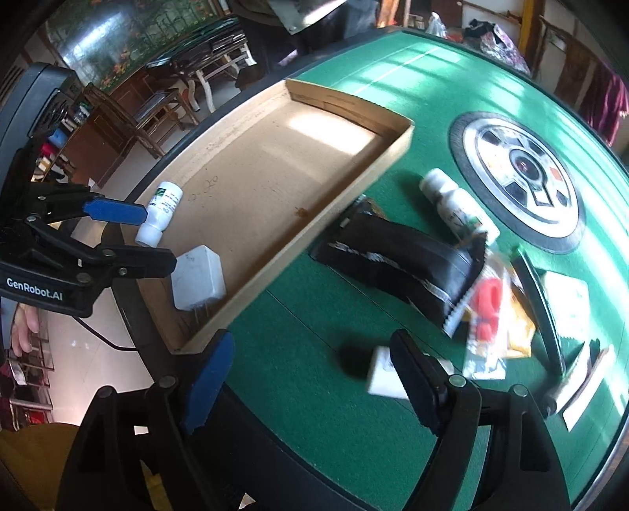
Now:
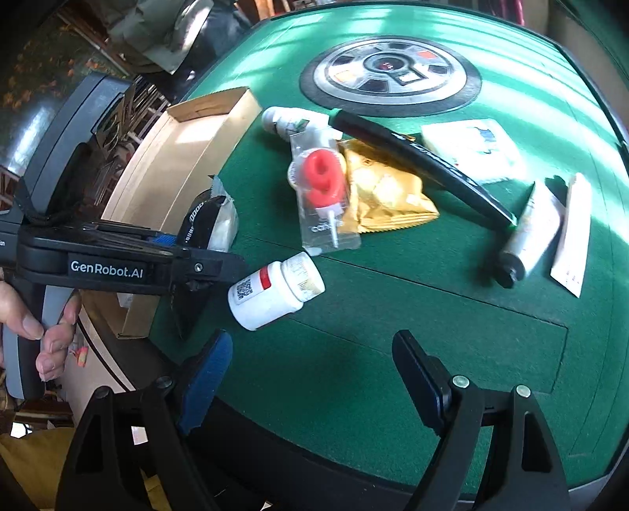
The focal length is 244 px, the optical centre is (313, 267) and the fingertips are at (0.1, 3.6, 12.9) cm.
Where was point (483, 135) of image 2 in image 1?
[577, 299]
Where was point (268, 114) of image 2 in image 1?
[436, 179]
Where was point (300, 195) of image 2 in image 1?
[474, 323]
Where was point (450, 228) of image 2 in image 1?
[528, 365]
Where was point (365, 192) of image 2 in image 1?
[504, 330]
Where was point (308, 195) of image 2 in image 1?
[480, 326]
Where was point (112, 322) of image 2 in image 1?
[165, 326]
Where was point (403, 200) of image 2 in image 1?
[520, 343]
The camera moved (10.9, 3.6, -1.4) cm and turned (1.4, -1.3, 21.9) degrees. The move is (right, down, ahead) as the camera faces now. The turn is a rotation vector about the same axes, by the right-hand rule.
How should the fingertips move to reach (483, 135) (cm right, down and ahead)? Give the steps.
Match in image 1: (577, 299)
Lens distortion: too large to triangulate
Depth ≈ 12.4 cm
Right of the camera ≈ 12.3 cm
Down from the camera ≈ -9.5 cm
Offset = (right, down, depth) - fingertips = (12.3, -9.5, 12.4) - (0.1, 3.6, 12.9) = (12.2, -13.1, -0.5) cm
If I closed now, would that point be between the fingertips? no
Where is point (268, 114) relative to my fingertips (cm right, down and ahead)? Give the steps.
Match in image 1: (436, 179)
Lens distortion: too large to triangulate
Depth ≈ 18.0 cm
Right of the camera ≈ -4.0 cm
Down from the camera ≈ -13.4 cm
Offset = (right, down, depth) - fingertips = (-4.0, -13.4, 18.0) - (0.1, 3.6, 12.9) = (-4.1, -17.0, 5.1) cm
If I closed now, would that point be between the fingertips? no
